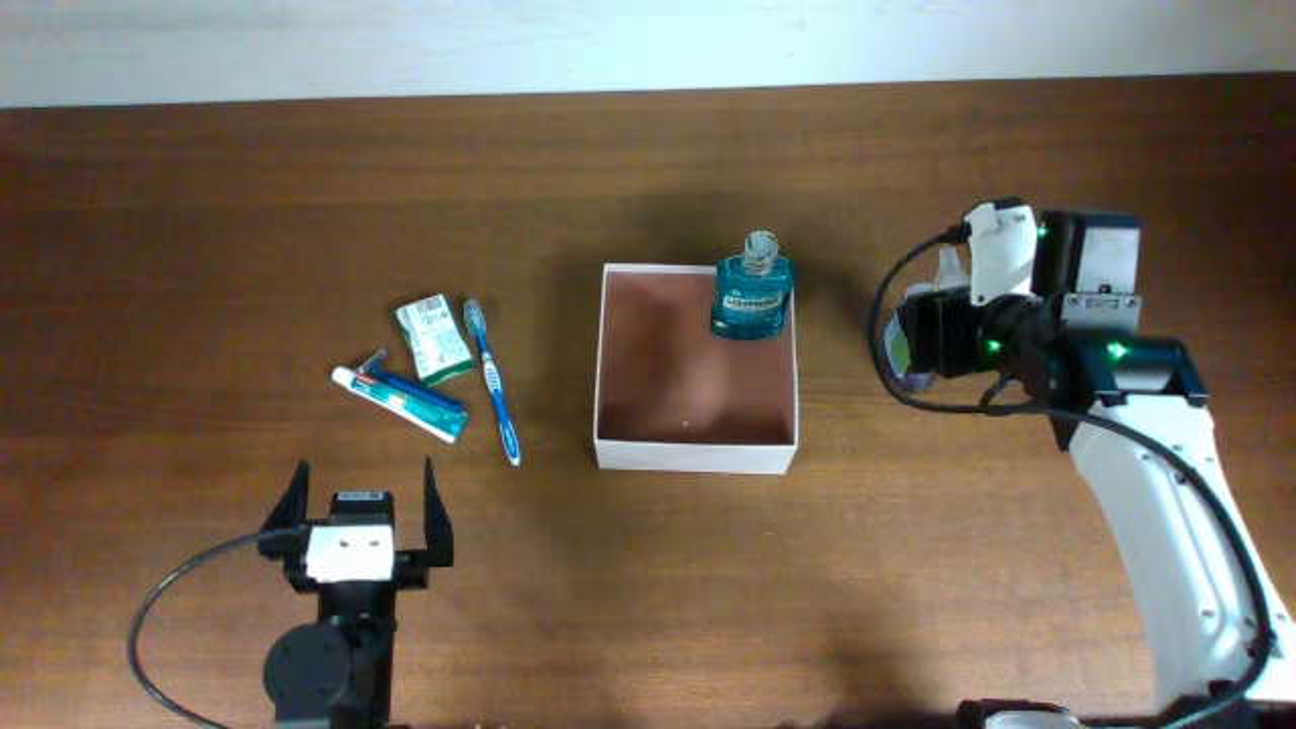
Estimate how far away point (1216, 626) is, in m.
0.43
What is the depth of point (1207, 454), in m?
0.51
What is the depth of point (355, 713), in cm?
62.7
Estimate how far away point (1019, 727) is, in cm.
63.9
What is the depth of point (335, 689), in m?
0.58
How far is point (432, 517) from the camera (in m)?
0.72
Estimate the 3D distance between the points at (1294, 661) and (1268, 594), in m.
0.04
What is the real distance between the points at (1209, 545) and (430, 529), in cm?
51.5
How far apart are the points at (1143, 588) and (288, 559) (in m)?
0.56
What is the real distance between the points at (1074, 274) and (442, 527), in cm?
48.6
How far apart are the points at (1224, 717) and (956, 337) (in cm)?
36.3
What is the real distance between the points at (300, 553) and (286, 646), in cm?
10.2
